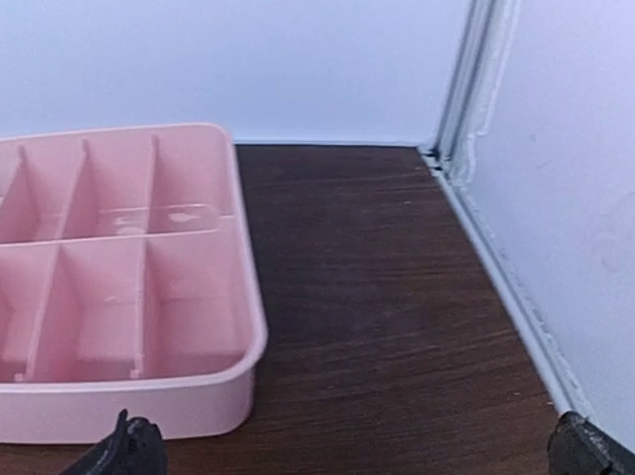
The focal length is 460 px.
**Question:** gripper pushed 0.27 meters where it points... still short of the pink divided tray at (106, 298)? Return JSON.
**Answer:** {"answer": false}

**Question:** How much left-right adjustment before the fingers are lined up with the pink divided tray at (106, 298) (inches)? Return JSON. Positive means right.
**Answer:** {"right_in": -6.8}

